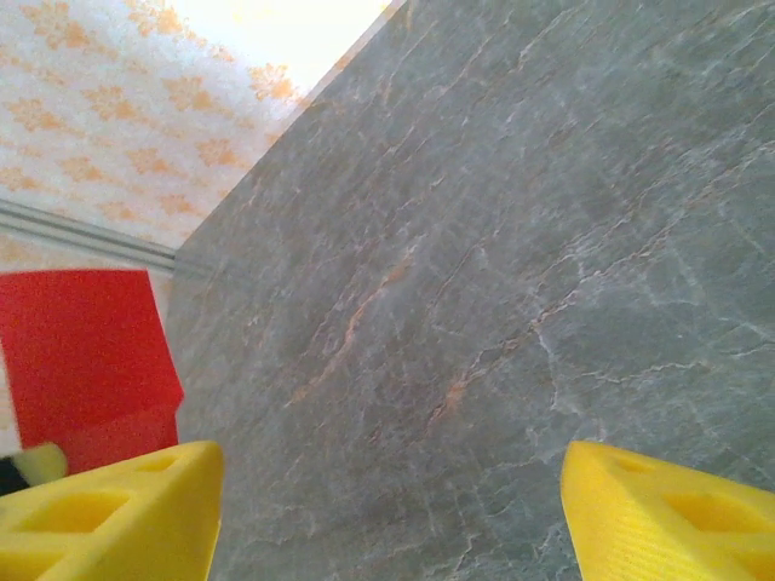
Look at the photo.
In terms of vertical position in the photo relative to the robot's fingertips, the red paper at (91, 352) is further up.
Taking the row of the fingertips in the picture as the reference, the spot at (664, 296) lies above it.
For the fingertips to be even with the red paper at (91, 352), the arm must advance 6.8 inches.
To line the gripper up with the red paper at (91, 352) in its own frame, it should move 7.3 inches left and 3.6 inches down.
